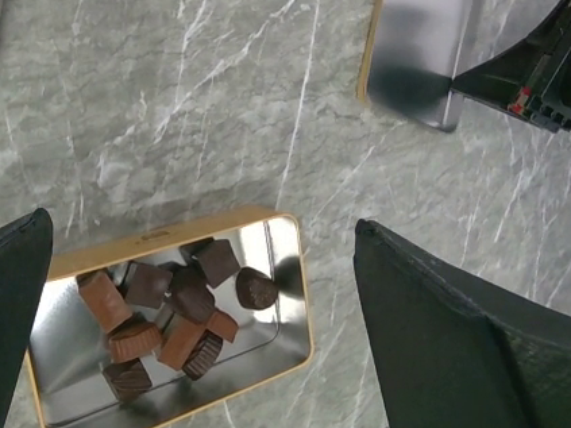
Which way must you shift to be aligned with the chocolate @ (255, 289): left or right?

Right.

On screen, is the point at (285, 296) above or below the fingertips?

Below.

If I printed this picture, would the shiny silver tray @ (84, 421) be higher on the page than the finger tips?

No.

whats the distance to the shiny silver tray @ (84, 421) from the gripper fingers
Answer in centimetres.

27.7 centimetres.

